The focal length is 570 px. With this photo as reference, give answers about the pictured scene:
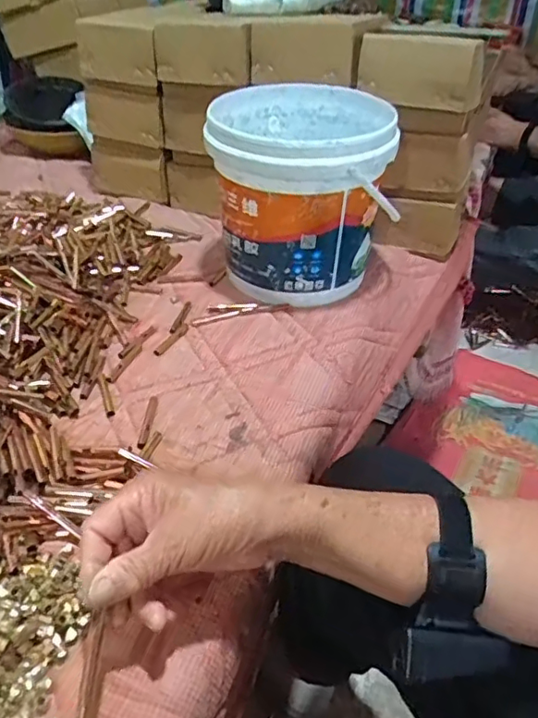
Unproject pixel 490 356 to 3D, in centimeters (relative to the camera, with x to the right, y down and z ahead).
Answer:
(54.7, -0.6, 140.3)

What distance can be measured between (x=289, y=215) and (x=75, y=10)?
74.8 centimetres

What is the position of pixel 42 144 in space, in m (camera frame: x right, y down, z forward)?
(-0.399, -0.378, 1.004)

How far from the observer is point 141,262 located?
718mm

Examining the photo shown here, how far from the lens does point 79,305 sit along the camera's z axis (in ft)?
2.073

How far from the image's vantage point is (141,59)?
0.758 m

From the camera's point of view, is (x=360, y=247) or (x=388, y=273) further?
(x=388, y=273)

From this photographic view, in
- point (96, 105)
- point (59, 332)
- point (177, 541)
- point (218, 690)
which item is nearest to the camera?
point (177, 541)

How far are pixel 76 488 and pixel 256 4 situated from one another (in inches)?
26.28

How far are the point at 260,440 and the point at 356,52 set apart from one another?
47.8 centimetres

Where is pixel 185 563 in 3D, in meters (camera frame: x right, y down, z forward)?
(-0.049, 0.118, 0.330)

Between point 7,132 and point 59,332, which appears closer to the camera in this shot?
point 59,332

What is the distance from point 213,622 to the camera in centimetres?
37.6

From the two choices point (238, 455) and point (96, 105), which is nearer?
point (238, 455)

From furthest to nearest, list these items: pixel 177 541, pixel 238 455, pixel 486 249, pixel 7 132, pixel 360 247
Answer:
1. pixel 486 249
2. pixel 7 132
3. pixel 360 247
4. pixel 238 455
5. pixel 177 541

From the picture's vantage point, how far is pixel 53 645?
0.352 metres

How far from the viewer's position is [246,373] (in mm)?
571

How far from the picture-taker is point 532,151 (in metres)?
1.270

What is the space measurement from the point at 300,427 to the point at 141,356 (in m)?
0.187

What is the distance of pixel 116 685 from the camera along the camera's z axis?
0.339 meters

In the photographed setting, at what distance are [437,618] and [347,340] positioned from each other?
319 mm

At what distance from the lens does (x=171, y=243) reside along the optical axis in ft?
2.526

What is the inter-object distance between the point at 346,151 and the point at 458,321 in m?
0.632
